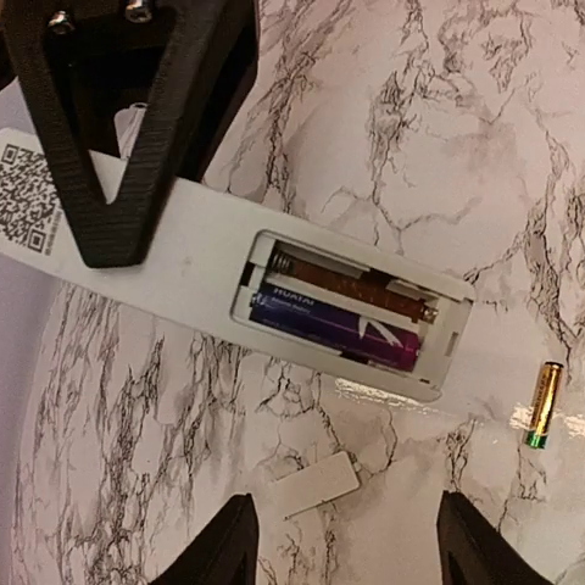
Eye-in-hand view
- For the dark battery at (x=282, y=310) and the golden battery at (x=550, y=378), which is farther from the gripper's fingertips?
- The golden battery
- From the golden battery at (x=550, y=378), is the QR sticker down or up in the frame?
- Up
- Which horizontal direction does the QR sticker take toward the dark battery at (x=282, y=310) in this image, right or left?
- Right
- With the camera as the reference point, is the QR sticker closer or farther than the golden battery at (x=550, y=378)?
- Closer
